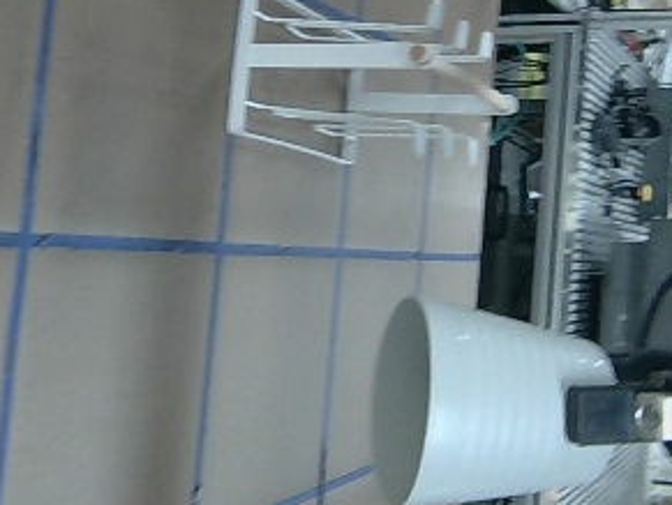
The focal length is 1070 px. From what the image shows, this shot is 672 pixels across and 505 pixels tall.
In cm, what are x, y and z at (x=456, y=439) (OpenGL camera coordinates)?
(4.4, -6.8, -39.8)

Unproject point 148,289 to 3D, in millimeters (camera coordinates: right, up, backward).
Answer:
(-141, -27, -809)

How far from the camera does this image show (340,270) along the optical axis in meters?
1.119

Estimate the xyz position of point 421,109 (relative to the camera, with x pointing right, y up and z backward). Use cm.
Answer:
(8.6, 14.4, -107.1)

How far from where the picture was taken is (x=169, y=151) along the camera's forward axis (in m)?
0.818

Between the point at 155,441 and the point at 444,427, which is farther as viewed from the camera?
the point at 155,441

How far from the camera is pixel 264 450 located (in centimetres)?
99.7

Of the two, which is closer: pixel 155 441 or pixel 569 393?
pixel 569 393

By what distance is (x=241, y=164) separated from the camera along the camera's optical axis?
36.15 inches

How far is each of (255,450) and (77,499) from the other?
25.3cm

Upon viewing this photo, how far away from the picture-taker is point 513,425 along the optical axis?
16.02 inches

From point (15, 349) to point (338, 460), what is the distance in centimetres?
53.1

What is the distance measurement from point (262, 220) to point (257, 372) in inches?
5.43

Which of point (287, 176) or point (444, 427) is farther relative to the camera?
point (287, 176)

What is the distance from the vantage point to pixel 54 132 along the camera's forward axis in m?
0.697

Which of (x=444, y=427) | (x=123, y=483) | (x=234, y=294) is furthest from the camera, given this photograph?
(x=234, y=294)

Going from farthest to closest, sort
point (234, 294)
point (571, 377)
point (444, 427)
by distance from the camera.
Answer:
point (234, 294) → point (571, 377) → point (444, 427)

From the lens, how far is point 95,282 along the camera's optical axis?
0.750 metres

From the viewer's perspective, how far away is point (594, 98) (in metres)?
2.205

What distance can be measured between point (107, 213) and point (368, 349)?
1.647ft

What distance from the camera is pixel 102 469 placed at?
778 mm

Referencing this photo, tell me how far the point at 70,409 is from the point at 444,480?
0.402 m

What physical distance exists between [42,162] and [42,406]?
0.161 meters
